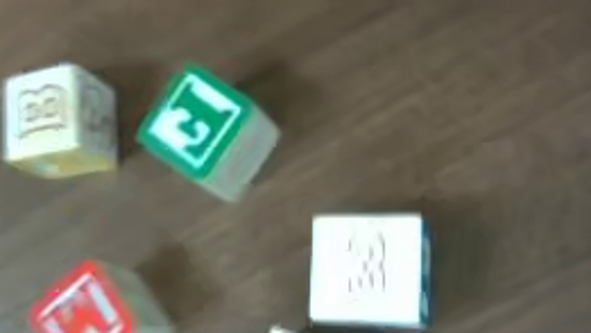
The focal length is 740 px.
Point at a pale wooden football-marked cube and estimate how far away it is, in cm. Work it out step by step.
Pixel: (60, 118)
Opposite edges: (3, 121), (116, 121)
Size in pixels = 116 - 3 = 113 px
Physical size ≈ 4.1 cm
Distance = focal length * physical size / size in pixels = 740 * 4.1 / 113 = 26.8 cm
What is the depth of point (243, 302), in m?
0.251
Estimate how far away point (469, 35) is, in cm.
23.3
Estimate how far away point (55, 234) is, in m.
0.283
